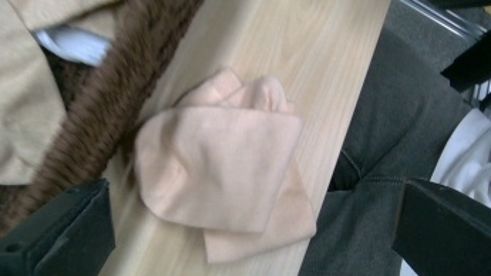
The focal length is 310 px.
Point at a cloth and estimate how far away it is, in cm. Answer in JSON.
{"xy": [228, 177], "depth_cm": 19.8}
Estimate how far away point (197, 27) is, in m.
0.231
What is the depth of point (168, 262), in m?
0.204
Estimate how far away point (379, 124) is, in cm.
36.2
